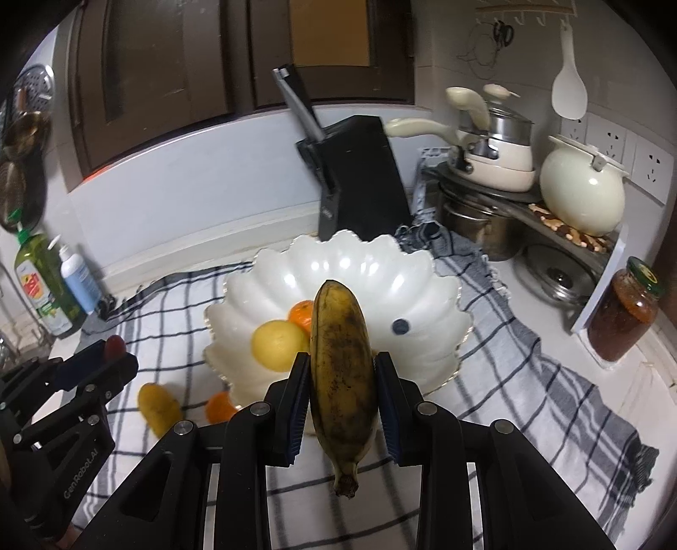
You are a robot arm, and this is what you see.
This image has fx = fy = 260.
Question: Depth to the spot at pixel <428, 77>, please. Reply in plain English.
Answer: 41.1 cm from the camera.

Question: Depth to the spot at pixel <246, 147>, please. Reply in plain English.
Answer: 38.9 cm from the camera.

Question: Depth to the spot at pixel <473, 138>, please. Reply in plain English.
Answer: 34.4 cm from the camera.

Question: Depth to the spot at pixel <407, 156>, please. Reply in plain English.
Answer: 45.1 cm from the camera.

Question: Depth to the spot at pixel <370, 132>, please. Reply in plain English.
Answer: 33.7 cm from the camera.

